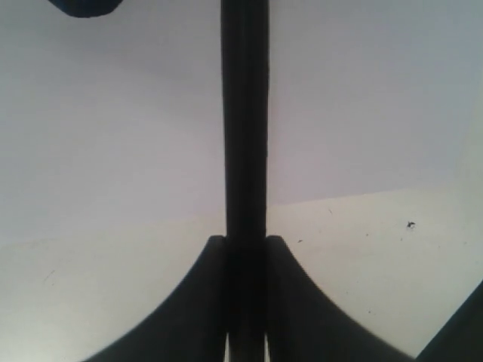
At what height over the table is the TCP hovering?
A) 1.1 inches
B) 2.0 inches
B) 2.0 inches
